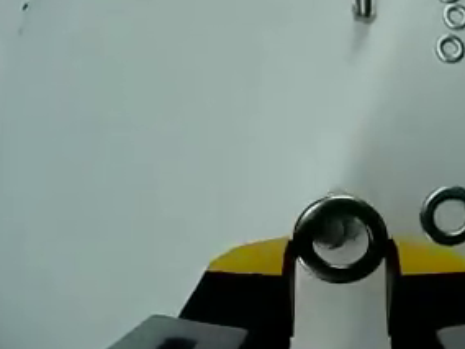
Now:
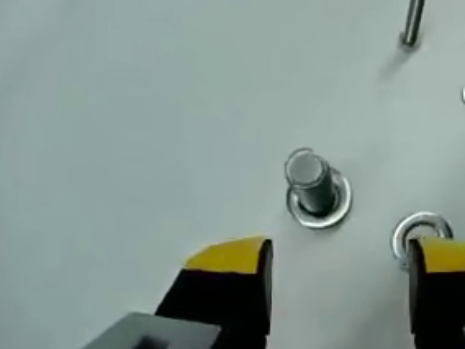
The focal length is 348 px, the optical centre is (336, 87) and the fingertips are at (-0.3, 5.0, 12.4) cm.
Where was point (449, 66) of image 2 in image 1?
[413, 23]
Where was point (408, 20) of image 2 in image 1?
out of view
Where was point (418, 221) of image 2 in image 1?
[441, 197]
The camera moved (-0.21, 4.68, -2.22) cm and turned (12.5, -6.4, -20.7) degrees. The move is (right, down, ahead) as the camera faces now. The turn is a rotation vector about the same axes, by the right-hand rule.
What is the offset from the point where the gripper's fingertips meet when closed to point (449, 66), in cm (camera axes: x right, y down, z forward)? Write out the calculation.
Match in image 1: (413, 23)
Lens distortion: small
With the camera's turn undone = (413, 23) rotated by (-12.5, 6.4, 20.7) degrees = (458, 136)
Shift in y = 136 - 66 = 70 px
Pixels from centre = 136 - 87 = 49 px
Depth = (focal length · move down - pixels from centre · move ahead) / shift = (348 · 4.68 - 49 · (-2.22)) / 70 = (1628.64 - (-108.78)) / 70 = 1737.42 / 70 = 24.8 cm
Right of the camera ≈ 8.4 cm
Down from the camera ≈ -1.6 cm
From the fingertips = (right, down, depth) - fingertips = (8.4, -1.6, 24.8) - (-0.3, 5.0, 12.4) = (8.7, -6.6, 12.4) cm
Is that point where the fingertips would close? no
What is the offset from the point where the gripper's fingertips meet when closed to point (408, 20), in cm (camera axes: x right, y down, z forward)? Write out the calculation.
Match in image 1: out of view, so can't triangulate
Depth by eye ≈ 23.0 cm
Right of the camera ≈ 4.9 cm
Down from the camera ≈ -4.5 cm
From the fingertips = (right, down, depth) - fingertips = (4.9, -4.5, 23.0) - (-0.3, 5.0, 12.4) = (5.2, -9.5, 10.6) cm
Is that point where the fingertips would close? no
